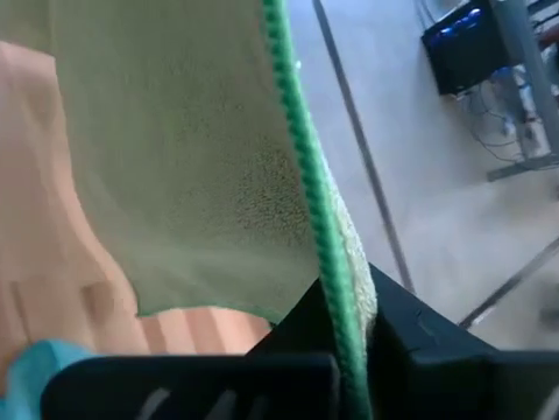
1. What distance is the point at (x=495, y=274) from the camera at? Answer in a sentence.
Relative to the camera, the point at (x=495, y=274) sits at a depth of 2.50 metres.
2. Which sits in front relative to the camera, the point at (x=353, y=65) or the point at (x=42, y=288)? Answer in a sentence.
Between the point at (x=353, y=65) and the point at (x=42, y=288), the one more in the foreground is the point at (x=42, y=288).
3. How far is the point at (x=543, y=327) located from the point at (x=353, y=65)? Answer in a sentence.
The vector from the point at (x=543, y=327) to the point at (x=353, y=65) has a length of 2.40 metres.
